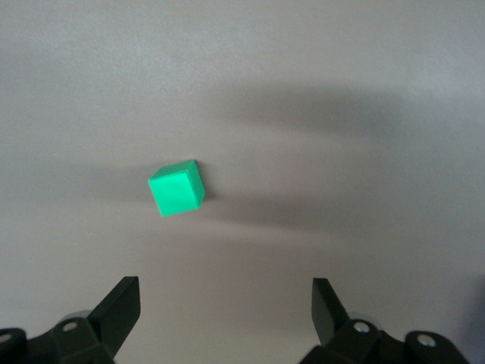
To bring the fingertips to the green cube, the gripper must move 4.3 cm to the left, 5.4 cm up and 7.2 cm forward.
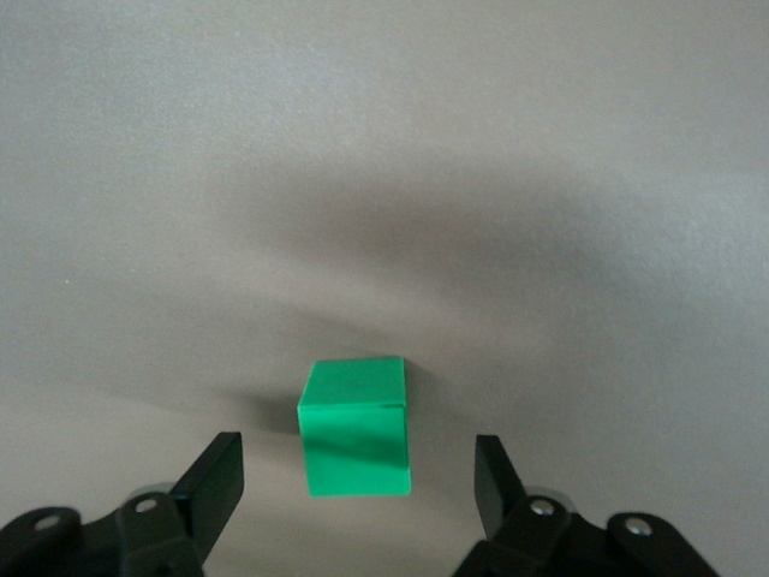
To bring the fingertips to the green cube, the gripper must move 0.0 cm to the left, 3.0 cm up and 2.4 cm back.
